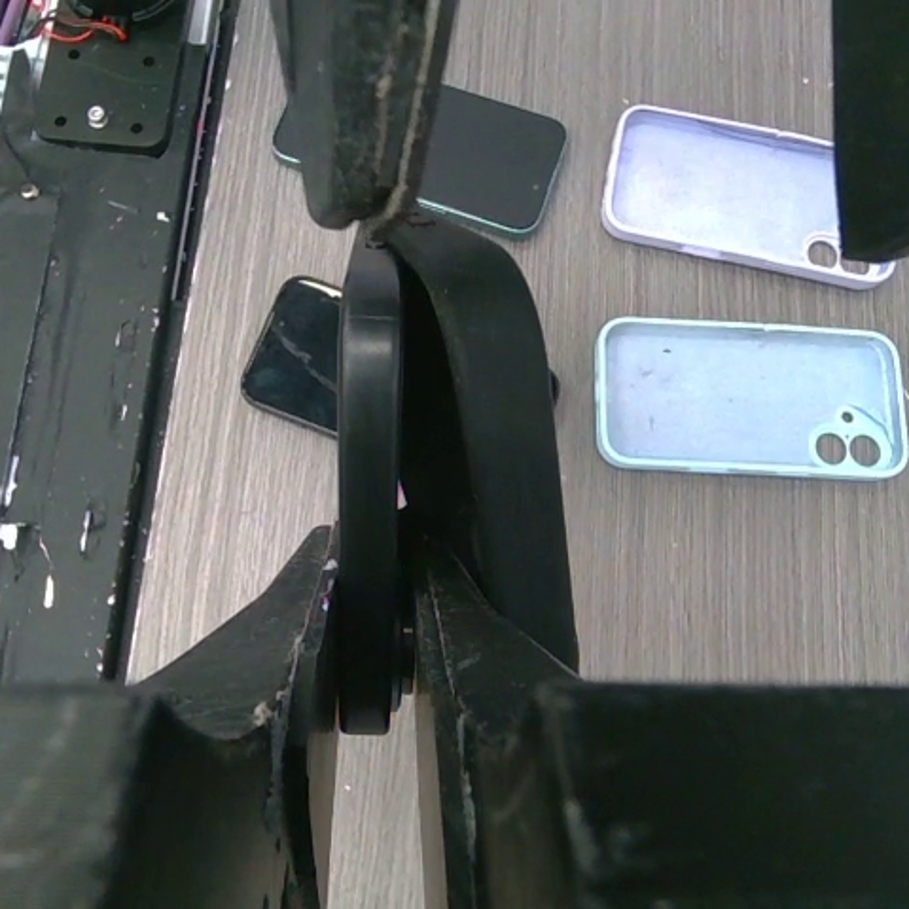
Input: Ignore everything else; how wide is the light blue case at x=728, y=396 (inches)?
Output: 3.0 in
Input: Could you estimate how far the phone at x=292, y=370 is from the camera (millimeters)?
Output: 400 mm
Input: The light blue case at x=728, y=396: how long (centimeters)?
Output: 15.2 cm
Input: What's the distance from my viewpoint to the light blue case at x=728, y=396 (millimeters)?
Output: 406 mm
